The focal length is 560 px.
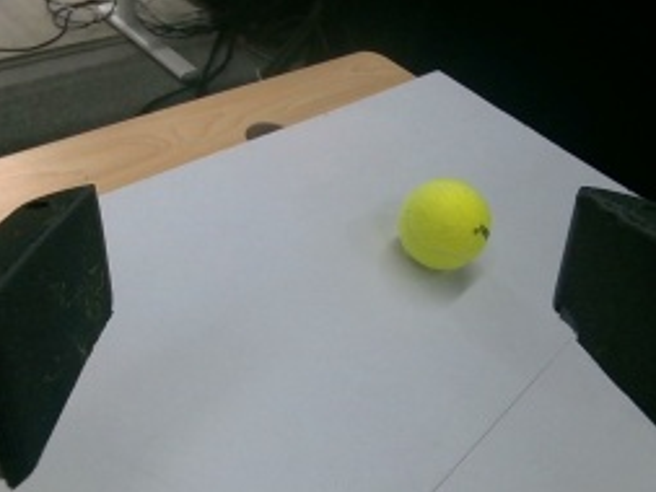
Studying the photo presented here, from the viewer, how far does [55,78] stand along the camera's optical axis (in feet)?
5.52

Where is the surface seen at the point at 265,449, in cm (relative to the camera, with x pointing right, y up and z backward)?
(-3.4, -11.0, -29.8)

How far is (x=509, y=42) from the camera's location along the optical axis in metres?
1.31

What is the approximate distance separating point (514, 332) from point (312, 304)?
0.486 feet

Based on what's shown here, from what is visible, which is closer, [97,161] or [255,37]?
[97,161]

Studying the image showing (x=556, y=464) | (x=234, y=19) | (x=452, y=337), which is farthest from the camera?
(x=234, y=19)

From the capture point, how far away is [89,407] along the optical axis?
28.9 centimetres

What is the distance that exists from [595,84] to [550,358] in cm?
93.3

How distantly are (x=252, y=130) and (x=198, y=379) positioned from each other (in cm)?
30.2

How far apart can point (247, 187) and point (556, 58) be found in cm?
100.0

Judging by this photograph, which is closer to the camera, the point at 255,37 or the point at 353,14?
the point at 353,14

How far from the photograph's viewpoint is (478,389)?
0.36 metres

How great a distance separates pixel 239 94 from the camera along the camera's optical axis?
591mm

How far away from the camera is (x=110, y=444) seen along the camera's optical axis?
0.911ft

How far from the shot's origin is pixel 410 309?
0.40m

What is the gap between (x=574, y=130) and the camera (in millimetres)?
1213

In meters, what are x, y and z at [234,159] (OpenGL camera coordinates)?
(-0.079, 0.073, -0.475)

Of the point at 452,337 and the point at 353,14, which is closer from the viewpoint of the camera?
the point at 452,337

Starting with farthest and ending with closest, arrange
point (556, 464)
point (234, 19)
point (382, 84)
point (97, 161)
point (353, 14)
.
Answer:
point (234, 19), point (353, 14), point (382, 84), point (97, 161), point (556, 464)

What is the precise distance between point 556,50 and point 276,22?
95.5 centimetres

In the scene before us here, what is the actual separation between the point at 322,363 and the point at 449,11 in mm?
1282

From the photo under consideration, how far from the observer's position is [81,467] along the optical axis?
0.872 feet

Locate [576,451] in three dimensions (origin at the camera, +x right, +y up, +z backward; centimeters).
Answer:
(15.2, -12.7, -34.7)
